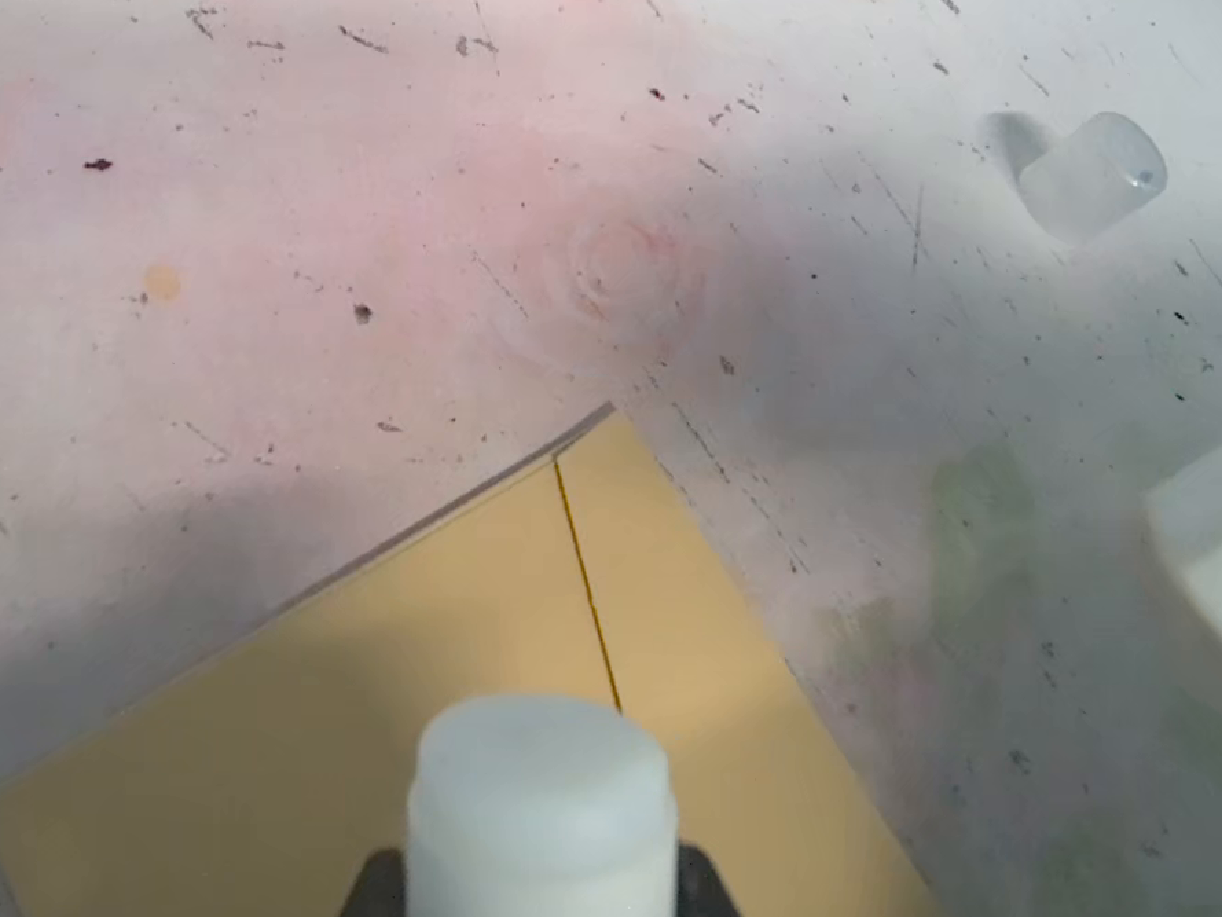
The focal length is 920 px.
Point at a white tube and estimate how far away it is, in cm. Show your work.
Location: (542, 796)
Endpoints: (407, 899), (674, 899)
Span in pixels = 674 − 407 = 267 px
Physical span ≈ 2.1 cm
Depth = focal length × physical span ÷ span in pixels = 920 × 2.1 ÷ 267 = 7.2 cm
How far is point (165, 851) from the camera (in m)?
0.117
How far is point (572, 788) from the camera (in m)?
0.072
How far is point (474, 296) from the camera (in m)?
0.172
